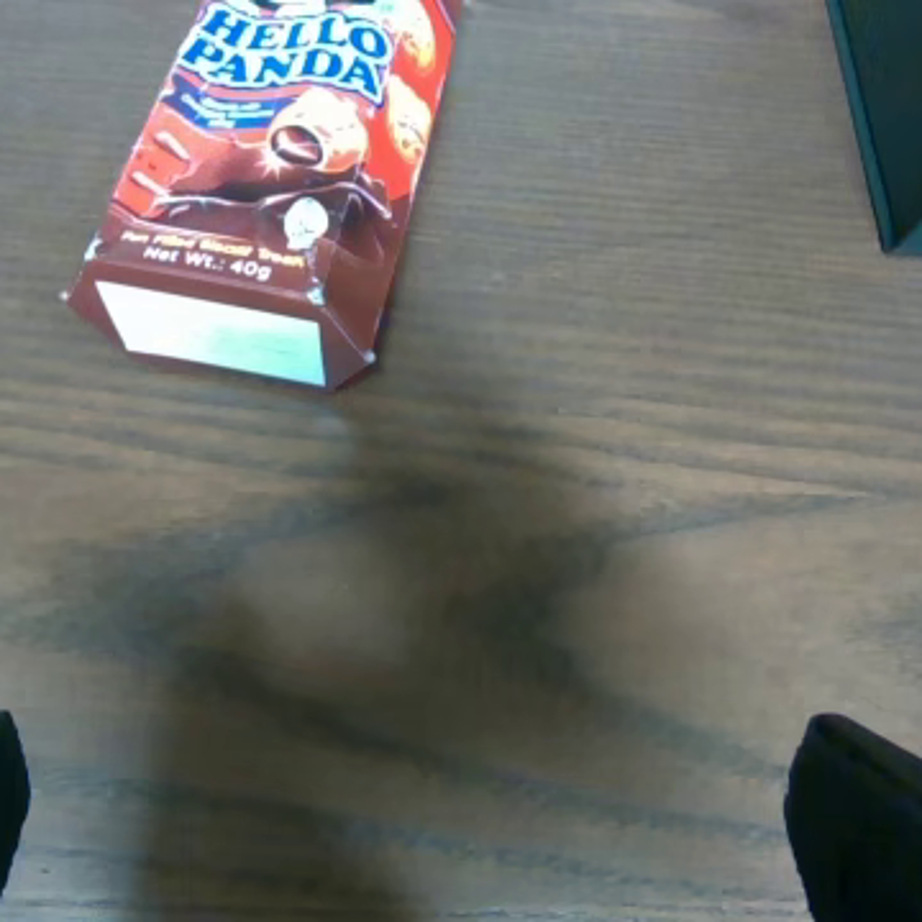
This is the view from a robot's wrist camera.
Tell me whether the Hello Panda box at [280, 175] sits left of the fingers.
1. No
2. Yes
=> 2.
How far above or below the gripper's pointing line is the Hello Panda box in the wrist camera image?
1. up by 0.046m
2. down by 0.046m
=> 1.
Would the hand remain short of the Hello Panda box following a 0.2m forward move along its axis?
1. No
2. Yes
=> 1.
